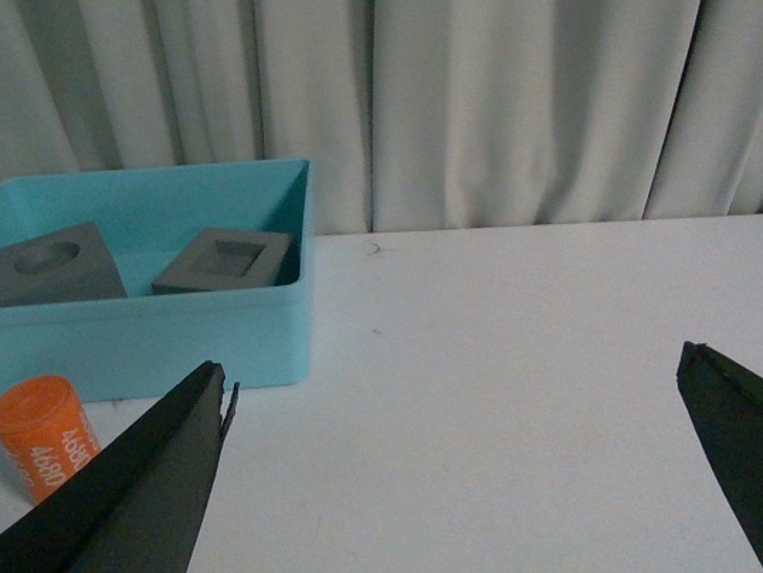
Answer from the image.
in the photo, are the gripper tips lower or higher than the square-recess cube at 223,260 Lower
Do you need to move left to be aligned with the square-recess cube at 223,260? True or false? True
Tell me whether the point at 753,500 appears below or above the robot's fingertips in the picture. Below
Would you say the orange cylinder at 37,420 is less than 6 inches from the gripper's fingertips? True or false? False
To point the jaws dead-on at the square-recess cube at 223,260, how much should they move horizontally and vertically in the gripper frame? Left by 14.6 centimeters; down by 18.7 centimeters
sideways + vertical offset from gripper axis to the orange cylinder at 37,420 Left by 20.9 centimeters; down by 18.3 centimeters
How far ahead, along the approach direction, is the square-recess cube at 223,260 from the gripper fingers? Approx. 33.2 centimeters
